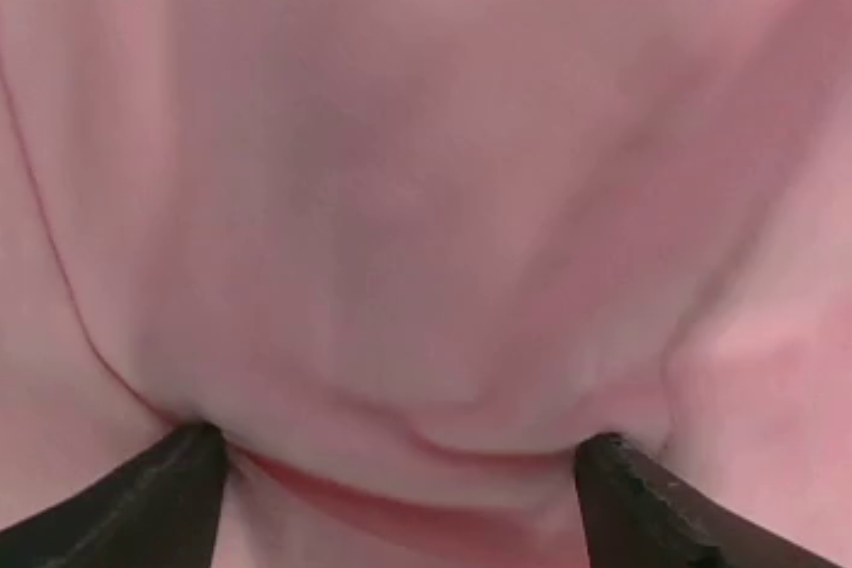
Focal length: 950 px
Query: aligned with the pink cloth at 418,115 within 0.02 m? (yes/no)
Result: no
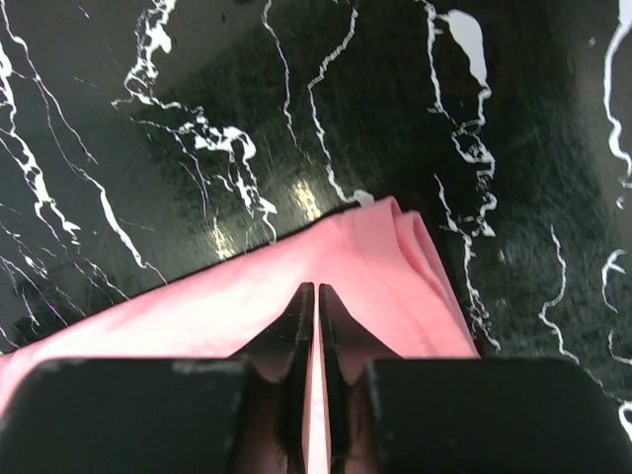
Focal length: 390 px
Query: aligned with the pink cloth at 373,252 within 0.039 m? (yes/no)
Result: yes
